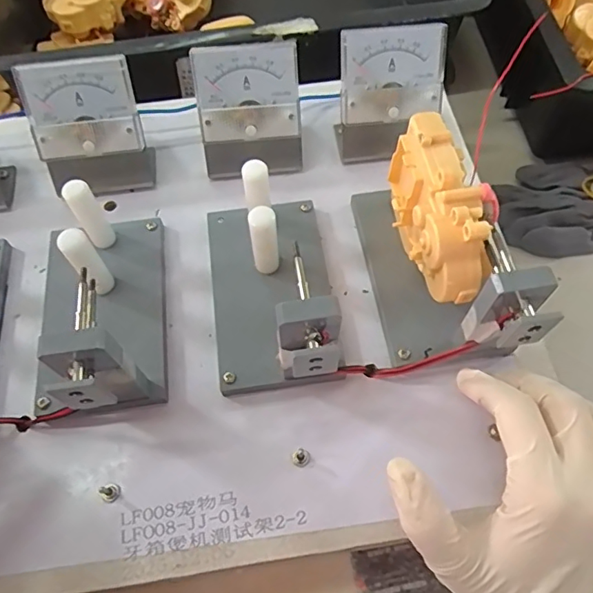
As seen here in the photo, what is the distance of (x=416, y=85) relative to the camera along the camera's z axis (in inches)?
12.89

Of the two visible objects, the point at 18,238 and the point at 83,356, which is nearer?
the point at 83,356

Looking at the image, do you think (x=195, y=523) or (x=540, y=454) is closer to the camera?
(x=540, y=454)

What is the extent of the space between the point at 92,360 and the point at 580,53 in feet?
1.473

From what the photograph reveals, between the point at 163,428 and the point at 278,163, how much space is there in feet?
0.606

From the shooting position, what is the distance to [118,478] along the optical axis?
0.265 meters

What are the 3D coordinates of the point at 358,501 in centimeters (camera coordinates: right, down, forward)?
(3.1, 10.1, 25.8)

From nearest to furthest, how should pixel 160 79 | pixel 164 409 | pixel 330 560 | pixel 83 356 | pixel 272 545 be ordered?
pixel 83 356 → pixel 272 545 → pixel 164 409 → pixel 330 560 → pixel 160 79

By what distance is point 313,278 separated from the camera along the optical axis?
307 millimetres

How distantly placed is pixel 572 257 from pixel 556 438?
213 millimetres

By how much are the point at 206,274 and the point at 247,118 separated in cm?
10.1

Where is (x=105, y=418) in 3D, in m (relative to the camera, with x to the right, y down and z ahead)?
(-0.102, 0.064, 0.276)

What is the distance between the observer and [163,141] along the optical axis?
0.362 m

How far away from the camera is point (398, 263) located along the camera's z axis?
0.975 feet

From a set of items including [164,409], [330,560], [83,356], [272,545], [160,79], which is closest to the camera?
[83,356]

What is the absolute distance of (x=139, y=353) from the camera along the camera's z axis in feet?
0.920

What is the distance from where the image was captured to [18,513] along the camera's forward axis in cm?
25.9

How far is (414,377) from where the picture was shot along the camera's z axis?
0.284 meters

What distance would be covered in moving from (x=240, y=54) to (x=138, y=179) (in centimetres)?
10.4

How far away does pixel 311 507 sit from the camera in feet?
0.846

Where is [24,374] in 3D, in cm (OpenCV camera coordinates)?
(-15.2, 4.3, 29.0)

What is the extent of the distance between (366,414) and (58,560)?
0.543 ft

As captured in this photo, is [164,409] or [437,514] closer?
[437,514]
